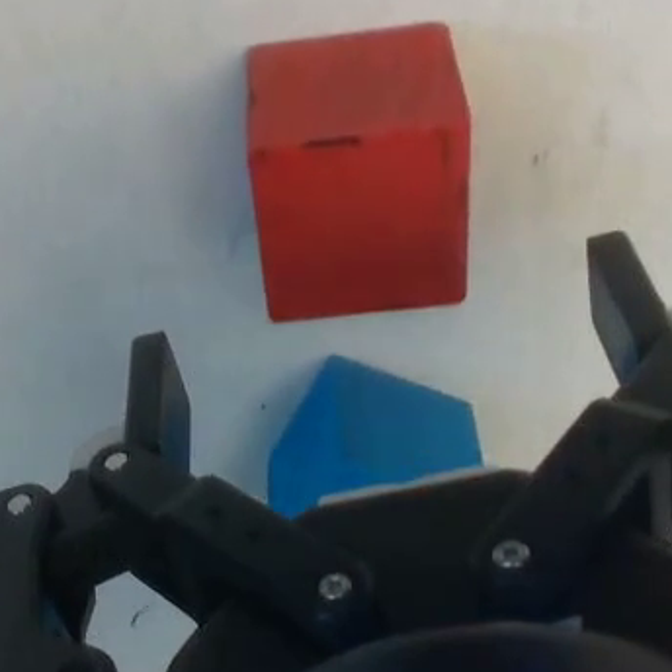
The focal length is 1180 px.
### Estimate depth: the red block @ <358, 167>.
26.1 cm

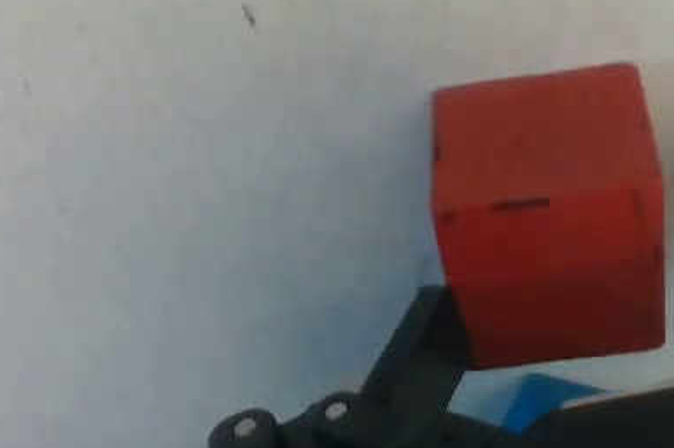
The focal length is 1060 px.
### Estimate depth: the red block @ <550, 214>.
21.3 cm

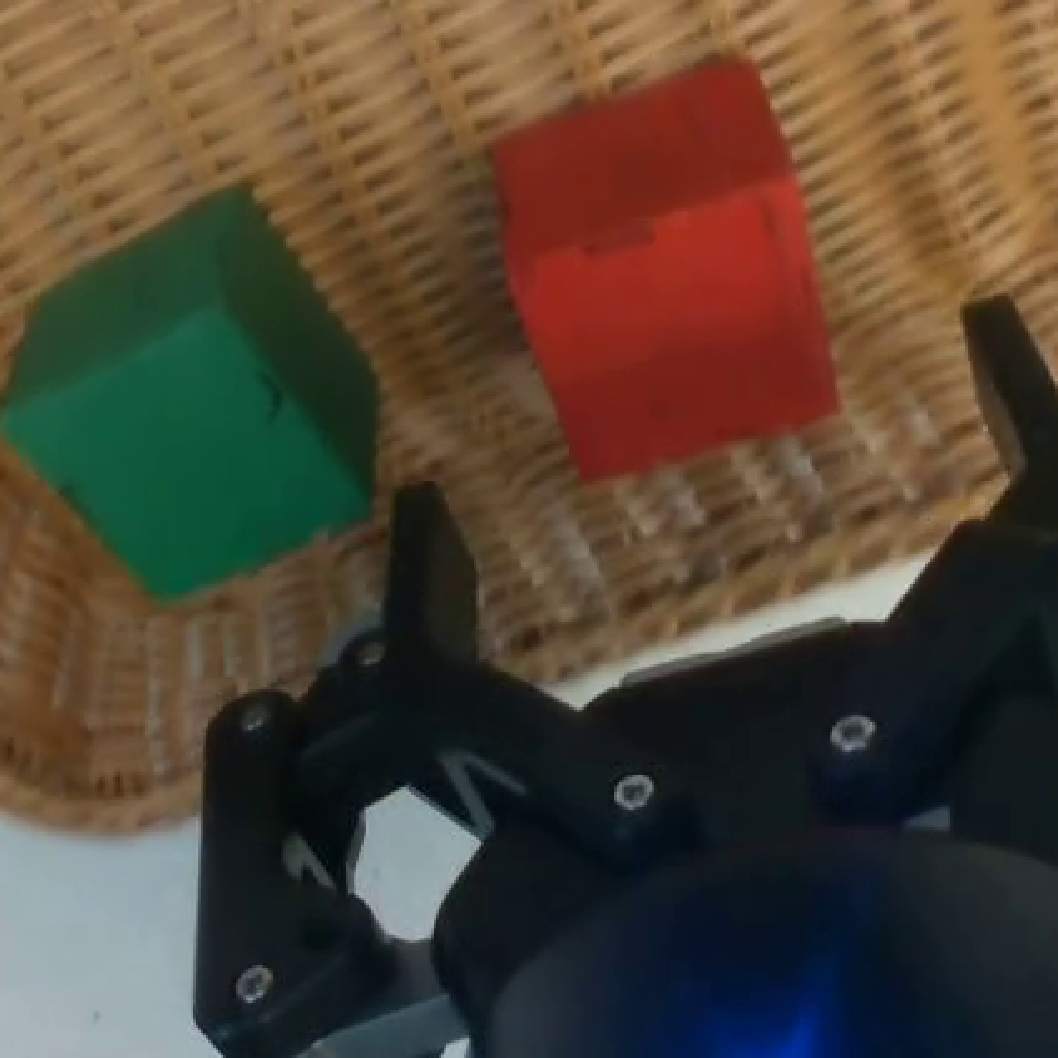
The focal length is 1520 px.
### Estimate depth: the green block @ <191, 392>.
26.5 cm

